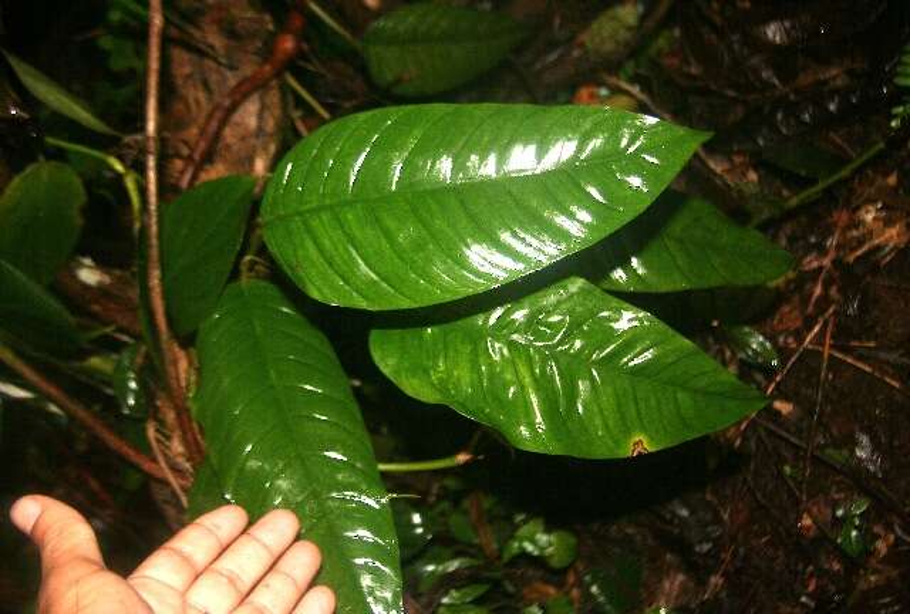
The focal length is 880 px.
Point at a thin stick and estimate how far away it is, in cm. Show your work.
Pixel: (816, 410)
Edge pixels: (801, 502), (832, 317)
Span in pixels = sqrt((832 - 801)^2 + (502 - 317)^2) = 188 px
Physical span: about 14.2 cm
Depth = focal length * physical span / span in pixels = 880 * 14.2 / 188 = 66.5 cm
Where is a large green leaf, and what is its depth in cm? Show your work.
Pixel: (459, 198)
Edge pixels: (268, 232), (703, 138)
Span in pixels = sqrt((703 - 268)^2 + (232 - 138)^2) = 445 px
Physical span: about 23.5 cm
Depth = focal length * physical span / span in pixels = 880 * 23.5 / 445 = 46.5 cm
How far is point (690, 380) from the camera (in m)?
0.475
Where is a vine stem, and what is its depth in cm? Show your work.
Pixel: (822, 184)
Edge pixels: (752, 226), (885, 145)
Span in pixels = sqrt((885 - 752)^2 + (226 - 145)^2) = 156 px
Physical span: about 11.8 cm
Depth = focal length * physical span / span in pixels = 880 * 11.8 / 156 = 66.6 cm
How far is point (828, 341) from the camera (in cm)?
66.7
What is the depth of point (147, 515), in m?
0.727
